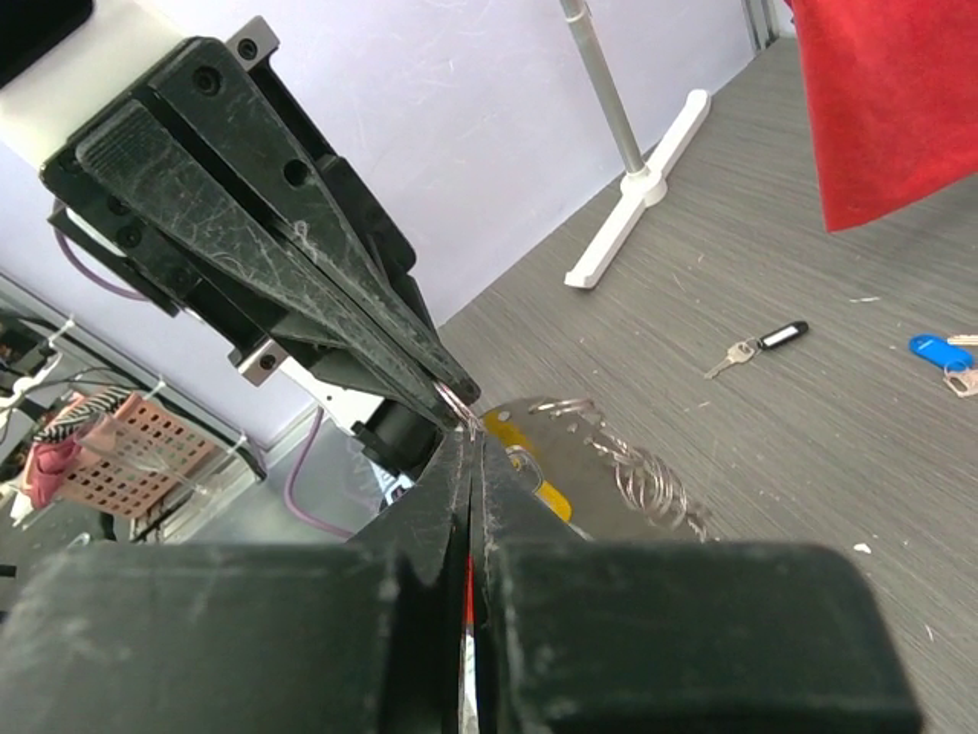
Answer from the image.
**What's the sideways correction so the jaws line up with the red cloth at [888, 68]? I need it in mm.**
right 257

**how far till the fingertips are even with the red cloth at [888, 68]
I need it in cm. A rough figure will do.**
30

